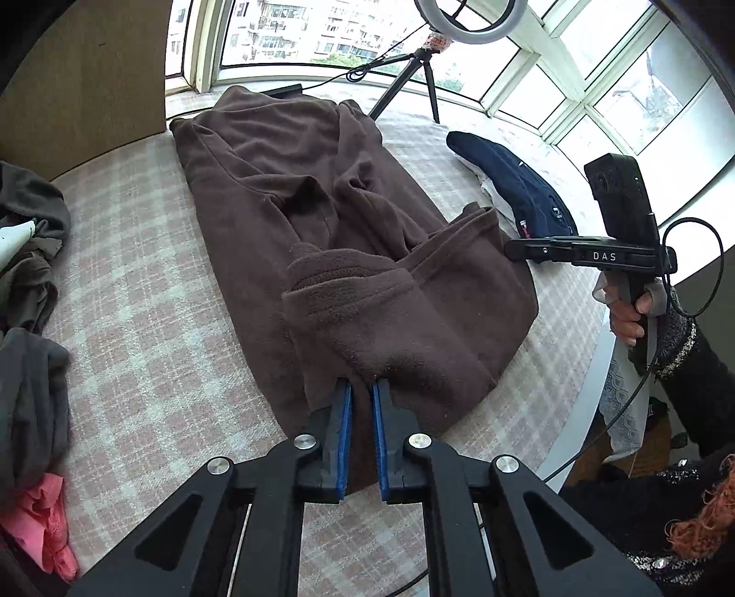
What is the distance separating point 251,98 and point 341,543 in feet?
1.589

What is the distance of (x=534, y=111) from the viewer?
97.0 cm

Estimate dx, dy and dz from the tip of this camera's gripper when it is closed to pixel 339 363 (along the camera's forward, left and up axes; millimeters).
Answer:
(-10, 11, 11)

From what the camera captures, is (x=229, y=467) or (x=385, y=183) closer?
(x=229, y=467)

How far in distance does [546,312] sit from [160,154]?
1.773 ft

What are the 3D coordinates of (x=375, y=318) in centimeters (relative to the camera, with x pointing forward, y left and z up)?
(13.5, -0.5, -0.5)

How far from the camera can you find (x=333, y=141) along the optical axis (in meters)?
0.304

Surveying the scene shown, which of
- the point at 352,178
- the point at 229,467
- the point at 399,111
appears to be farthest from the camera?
the point at 399,111

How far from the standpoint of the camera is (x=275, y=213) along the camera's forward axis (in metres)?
0.208

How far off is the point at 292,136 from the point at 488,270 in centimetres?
26.3

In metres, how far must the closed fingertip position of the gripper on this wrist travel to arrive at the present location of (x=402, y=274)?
0.062

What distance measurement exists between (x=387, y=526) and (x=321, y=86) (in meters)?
0.634

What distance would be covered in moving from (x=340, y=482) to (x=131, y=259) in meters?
0.233

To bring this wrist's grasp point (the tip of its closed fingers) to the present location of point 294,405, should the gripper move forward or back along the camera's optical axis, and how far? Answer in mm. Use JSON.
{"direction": "forward", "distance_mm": 35}

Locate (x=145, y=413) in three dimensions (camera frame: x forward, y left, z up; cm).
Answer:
(13.8, 14.7, -7.0)

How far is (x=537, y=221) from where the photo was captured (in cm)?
35.7

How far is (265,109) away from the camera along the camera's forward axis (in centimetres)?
27.8

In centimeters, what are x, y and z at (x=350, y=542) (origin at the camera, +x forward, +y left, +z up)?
(15.0, 1.0, -16.6)

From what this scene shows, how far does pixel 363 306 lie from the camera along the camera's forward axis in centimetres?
13.2

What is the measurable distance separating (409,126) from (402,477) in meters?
0.537

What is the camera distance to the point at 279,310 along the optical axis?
0.181 meters

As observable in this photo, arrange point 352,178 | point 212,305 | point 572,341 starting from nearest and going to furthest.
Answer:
point 212,305 < point 352,178 < point 572,341

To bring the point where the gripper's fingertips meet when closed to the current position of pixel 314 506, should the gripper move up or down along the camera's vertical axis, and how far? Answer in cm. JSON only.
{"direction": "down", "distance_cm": 9.9}

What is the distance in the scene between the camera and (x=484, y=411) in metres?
0.236

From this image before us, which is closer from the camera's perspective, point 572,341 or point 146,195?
point 146,195

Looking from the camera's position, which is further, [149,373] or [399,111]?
[399,111]

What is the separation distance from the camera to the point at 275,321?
178 mm
